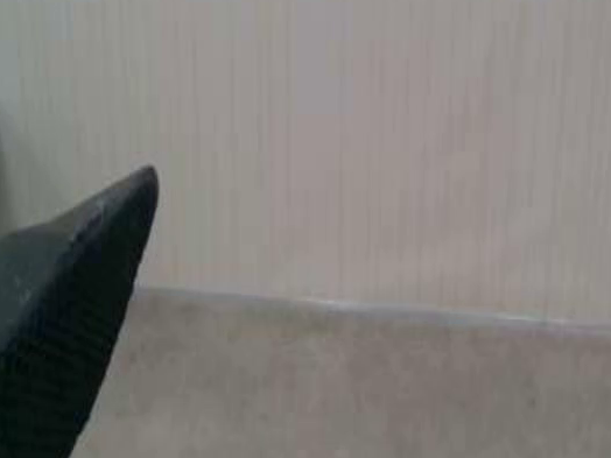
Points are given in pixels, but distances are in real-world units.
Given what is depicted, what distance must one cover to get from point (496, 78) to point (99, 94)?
2.285 ft

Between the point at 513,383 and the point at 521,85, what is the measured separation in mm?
358

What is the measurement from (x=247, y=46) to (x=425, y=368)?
49.7 cm

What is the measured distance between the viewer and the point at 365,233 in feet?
3.329

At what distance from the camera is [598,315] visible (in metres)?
0.974

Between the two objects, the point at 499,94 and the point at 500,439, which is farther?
the point at 499,94

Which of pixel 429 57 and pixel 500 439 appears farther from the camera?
pixel 429 57

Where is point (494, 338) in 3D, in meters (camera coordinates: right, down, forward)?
(0.326, 0.140, 0.959)

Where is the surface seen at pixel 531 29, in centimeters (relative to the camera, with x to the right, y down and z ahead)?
(36.4, -24.1, 86.4)

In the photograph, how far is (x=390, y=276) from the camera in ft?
3.374

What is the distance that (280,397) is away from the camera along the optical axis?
0.847m

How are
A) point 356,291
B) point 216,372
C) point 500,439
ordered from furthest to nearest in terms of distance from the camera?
point 356,291, point 216,372, point 500,439

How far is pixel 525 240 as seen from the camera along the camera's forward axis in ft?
3.159

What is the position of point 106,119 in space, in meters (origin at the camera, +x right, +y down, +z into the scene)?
(-0.357, -0.151, 1.046)

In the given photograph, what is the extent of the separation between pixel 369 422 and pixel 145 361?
362mm

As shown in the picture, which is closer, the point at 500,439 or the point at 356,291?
the point at 500,439

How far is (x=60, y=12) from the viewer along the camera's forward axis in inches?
39.65

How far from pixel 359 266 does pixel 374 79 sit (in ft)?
0.849

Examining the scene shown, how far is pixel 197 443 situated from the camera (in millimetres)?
774

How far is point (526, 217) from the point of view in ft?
3.119

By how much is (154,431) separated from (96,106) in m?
0.480

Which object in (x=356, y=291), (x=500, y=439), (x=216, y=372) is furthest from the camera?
(x=356, y=291)

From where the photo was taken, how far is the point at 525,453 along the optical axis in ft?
2.434
